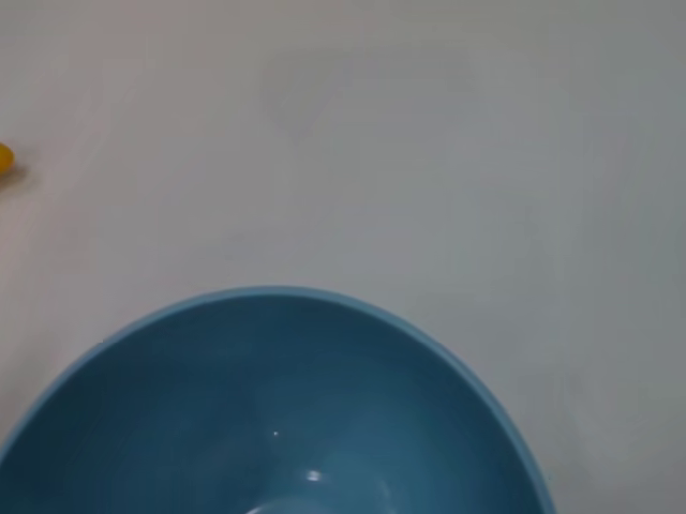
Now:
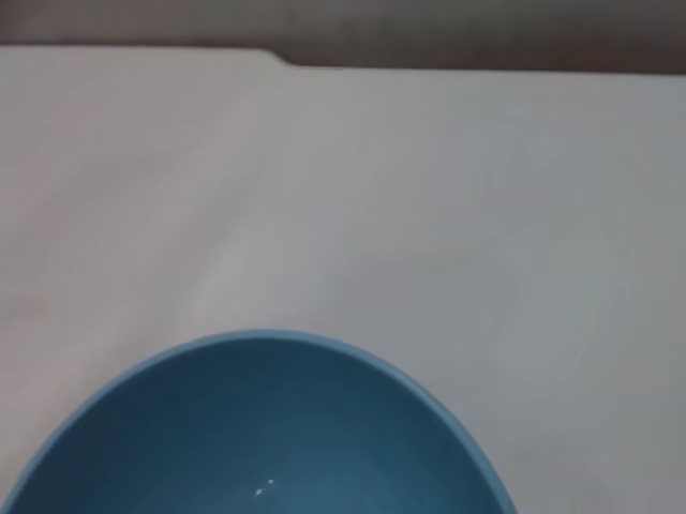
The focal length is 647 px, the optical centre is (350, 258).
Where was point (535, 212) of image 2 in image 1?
[514, 35]
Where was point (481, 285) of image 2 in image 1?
[441, 123]
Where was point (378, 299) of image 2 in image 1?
[316, 131]
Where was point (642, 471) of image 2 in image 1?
[600, 355]
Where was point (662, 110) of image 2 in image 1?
out of view
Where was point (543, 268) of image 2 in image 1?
[517, 107]
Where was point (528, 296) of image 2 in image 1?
[495, 141]
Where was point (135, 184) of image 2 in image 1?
out of view
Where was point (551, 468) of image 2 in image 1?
[498, 345]
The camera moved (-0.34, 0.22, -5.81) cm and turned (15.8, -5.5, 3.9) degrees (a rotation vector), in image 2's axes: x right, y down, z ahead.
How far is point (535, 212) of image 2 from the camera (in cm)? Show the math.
In image 1: (514, 35)
Lens distortion: small
Corrected for the turn = (514, 35) rotated by (-15.8, 5.5, -3.9) degrees = (562, 206)
Disparity in x = 562 − 535 = 27 px
Pixels from centre = 562 − 350 = 212 px
Depth = (focal length × move right − pixels from centre × move ahead) ÷ disparity = (647 × (-0.34) − 212 × (-5.81)) ÷ 27 = (-219.98 − (-1231.72)) ÷ 27 = 1011.74 ÷ 27 = 37.5 cm
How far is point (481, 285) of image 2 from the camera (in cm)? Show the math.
In image 1: (441, 123)
Lens distortion: small
Corrected for the turn = (441, 123) rotated by (-15.8, 5.5, -3.9) degrees = (500, 295)
Disparity in x = 500 − 481 = 19 px
Pixels from centre = 500 − 350 = 150 px
Depth = (focal length × move right − pixels from centre × move ahead) ÷ disparity = (647 × (-0.34) − 150 × (-5.81)) ÷ 19 = (-219.98 − (-871.5)) ÷ 19 = 651.52 ÷ 19 = 34.3 cm
